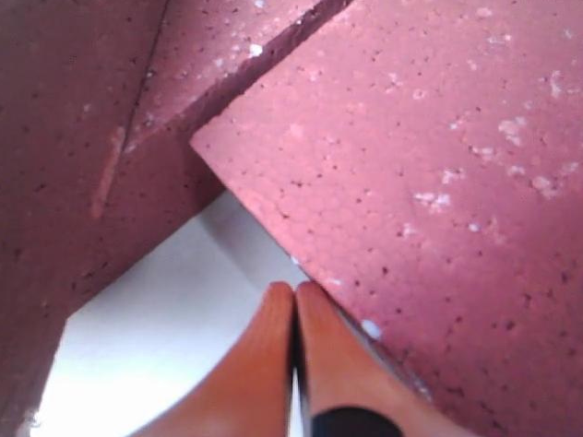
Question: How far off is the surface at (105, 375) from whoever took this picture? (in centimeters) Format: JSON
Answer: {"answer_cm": 15.8}

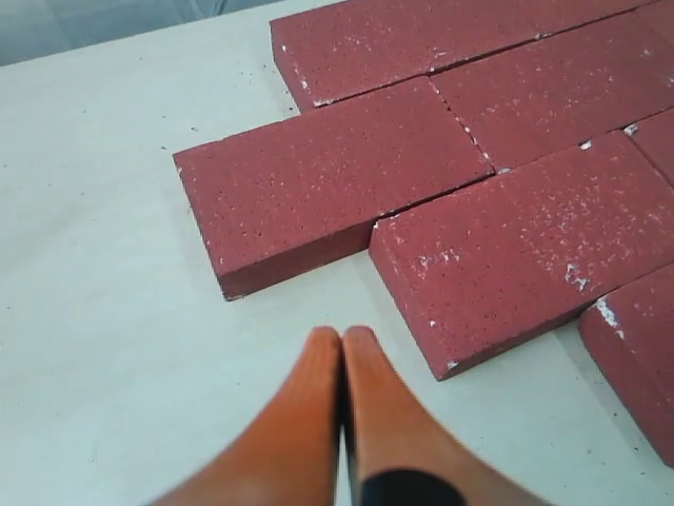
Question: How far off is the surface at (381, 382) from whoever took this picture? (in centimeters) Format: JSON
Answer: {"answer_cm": 8.9}

